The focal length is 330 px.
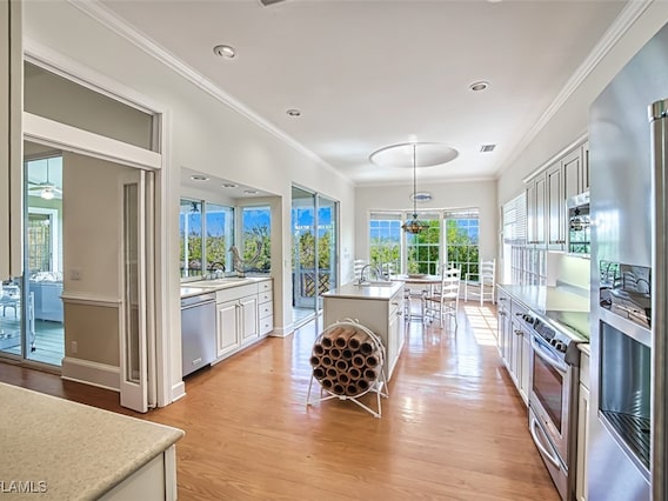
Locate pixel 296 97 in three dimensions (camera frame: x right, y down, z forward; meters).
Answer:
(-0.38, -1.62, 3.44)

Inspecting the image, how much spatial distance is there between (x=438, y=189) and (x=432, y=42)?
18.5 ft

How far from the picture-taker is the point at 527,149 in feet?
15.3

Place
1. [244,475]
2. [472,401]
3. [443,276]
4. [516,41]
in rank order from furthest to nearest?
[443,276], [472,401], [516,41], [244,475]

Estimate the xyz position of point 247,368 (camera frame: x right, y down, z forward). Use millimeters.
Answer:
(-961, 1321, 3664)

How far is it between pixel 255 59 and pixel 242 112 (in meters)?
1.12

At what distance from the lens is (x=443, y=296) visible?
211 inches

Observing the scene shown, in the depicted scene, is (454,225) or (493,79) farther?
(454,225)

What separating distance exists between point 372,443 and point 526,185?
13.4ft

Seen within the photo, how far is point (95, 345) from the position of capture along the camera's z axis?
3241 mm

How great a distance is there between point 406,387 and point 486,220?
5.51m

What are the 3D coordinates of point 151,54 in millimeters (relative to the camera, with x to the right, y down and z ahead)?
(-1446, -1553, 2620)

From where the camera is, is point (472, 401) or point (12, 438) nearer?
point (12, 438)

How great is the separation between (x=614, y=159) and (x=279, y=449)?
94.1 inches

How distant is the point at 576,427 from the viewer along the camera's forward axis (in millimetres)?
1599

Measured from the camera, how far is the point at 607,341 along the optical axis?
3.48ft

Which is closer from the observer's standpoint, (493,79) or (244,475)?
(244,475)

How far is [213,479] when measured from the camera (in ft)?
6.41

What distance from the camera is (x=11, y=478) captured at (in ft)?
2.35

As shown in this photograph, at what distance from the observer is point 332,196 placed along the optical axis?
664 centimetres

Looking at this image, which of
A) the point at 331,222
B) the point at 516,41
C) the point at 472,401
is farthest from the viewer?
the point at 331,222

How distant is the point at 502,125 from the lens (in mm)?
4142

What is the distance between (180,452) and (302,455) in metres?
0.82
